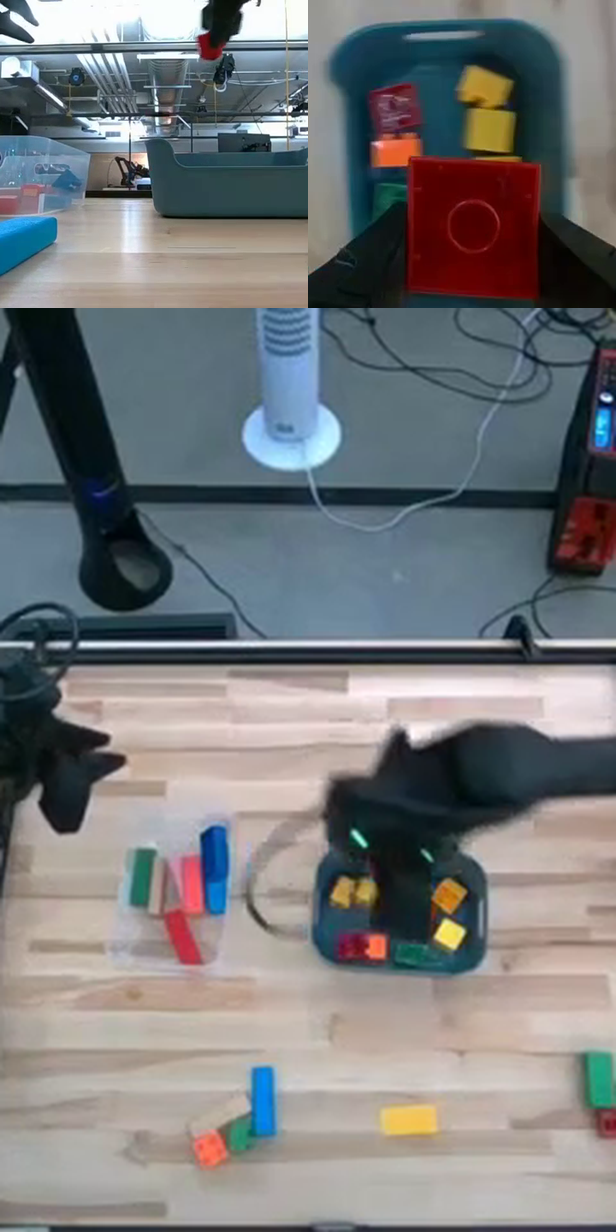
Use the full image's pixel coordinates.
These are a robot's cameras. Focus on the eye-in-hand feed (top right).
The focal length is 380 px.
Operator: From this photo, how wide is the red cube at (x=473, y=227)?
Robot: approximately 3.1 centimetres
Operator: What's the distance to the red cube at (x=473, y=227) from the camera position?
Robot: approximately 8.6 centimetres
